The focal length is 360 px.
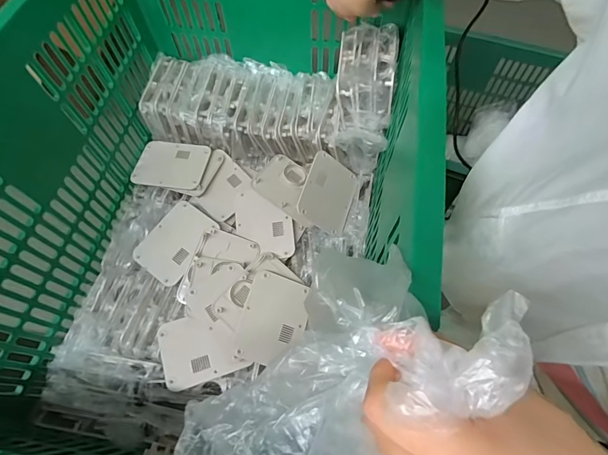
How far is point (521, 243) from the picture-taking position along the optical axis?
0.26 meters

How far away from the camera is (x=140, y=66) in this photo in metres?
0.62

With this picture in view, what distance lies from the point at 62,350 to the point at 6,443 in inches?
6.78

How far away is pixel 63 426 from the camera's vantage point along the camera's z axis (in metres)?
0.48

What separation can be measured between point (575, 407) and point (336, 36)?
0.57 m

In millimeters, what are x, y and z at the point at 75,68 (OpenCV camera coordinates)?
(-309, -215, 480)

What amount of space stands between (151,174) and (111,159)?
0.225 ft

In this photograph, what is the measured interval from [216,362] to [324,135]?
1.274 ft

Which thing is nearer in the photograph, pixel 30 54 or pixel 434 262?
pixel 434 262

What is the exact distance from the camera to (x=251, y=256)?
1.898 feet

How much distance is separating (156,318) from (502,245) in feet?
1.60

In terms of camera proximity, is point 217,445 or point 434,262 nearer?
point 217,445

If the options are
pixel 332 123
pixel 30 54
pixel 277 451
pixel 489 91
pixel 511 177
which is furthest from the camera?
pixel 489 91

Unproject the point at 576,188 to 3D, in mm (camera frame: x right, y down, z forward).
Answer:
(165, -24, 215)

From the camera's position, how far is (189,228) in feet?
1.93

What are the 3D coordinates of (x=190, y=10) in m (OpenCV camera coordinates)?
(-0.186, -0.357, 0.582)

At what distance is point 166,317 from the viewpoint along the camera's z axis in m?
0.55

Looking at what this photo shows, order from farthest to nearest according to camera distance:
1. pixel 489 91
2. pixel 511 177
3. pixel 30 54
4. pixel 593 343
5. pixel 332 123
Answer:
pixel 489 91 > pixel 332 123 > pixel 30 54 > pixel 511 177 > pixel 593 343

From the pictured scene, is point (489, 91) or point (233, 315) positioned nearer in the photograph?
point (233, 315)

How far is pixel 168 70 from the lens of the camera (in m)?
0.65

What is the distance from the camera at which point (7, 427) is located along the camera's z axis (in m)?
0.42

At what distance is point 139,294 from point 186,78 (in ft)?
1.25

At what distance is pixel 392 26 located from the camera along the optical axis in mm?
537
